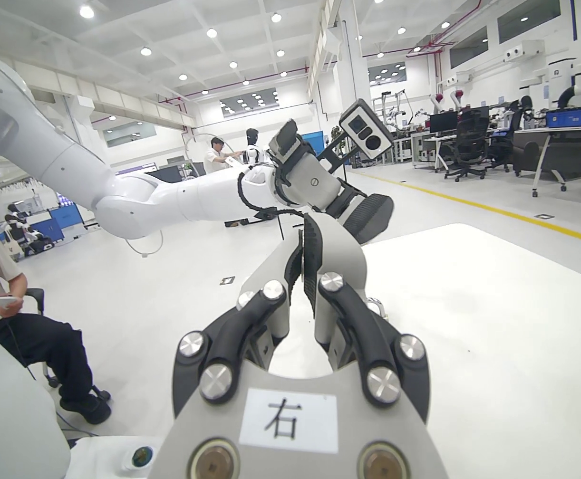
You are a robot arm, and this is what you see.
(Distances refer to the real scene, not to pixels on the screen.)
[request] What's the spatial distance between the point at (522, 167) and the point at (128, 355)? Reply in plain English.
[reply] As the crow flies, the point at (522, 167) to the point at (128, 355) is 515.3 cm.
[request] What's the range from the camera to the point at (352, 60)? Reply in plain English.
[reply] In this image, the depth of the point at (352, 60) is roughly 423.9 cm.
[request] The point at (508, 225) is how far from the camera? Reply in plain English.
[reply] The depth of the point at (508, 225) is 196.5 cm.
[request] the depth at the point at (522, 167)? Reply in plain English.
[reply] In this image, the depth of the point at (522, 167) is roughly 301.1 cm.
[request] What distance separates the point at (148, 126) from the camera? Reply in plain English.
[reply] In this image, the depth of the point at (148, 126) is roughly 579.9 cm.
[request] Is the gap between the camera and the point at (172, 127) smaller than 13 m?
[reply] Yes.
